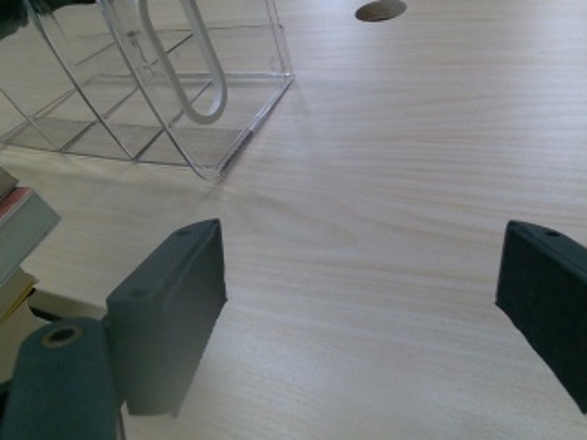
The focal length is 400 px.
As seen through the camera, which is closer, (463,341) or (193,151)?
(463,341)

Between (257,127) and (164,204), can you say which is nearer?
(164,204)

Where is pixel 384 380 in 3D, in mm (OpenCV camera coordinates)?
(36, 63, 154)

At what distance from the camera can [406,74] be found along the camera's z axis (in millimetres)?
295

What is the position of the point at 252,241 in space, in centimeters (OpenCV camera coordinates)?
(-2.2, 1.1, 22.0)

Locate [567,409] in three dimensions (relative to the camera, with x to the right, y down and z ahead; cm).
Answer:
(9.6, 6.6, 13.1)

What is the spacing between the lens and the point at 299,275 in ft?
0.65

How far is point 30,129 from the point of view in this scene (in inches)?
14.84

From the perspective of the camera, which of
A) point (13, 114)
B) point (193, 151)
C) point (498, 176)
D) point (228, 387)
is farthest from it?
point (13, 114)

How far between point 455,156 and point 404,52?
0.445 feet

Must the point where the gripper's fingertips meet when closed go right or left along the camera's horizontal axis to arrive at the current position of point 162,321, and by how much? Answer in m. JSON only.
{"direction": "left", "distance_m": 0.039}

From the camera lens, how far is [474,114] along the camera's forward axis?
0.25 metres

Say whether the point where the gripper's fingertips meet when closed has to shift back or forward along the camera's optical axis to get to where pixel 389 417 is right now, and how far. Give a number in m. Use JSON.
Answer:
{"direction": "forward", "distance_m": 0.033}

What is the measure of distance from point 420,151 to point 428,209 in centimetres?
4.8

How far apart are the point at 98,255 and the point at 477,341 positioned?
20.9cm

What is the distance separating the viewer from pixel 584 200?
184 mm

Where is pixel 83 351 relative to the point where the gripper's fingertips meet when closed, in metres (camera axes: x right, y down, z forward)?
(-0.048, 0.010, -0.052)

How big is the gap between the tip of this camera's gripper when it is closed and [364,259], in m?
0.09

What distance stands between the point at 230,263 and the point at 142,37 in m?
0.12

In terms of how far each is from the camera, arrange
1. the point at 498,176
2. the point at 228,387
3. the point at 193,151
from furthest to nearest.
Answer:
the point at 193,151 > the point at 498,176 > the point at 228,387

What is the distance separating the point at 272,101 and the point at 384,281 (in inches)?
7.31

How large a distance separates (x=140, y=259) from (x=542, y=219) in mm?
213

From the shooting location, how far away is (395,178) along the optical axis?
22.5 cm

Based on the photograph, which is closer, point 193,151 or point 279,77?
point 193,151

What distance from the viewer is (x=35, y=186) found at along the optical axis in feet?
1.02

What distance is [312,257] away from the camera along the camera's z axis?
0.20 m

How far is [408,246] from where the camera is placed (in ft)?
0.63
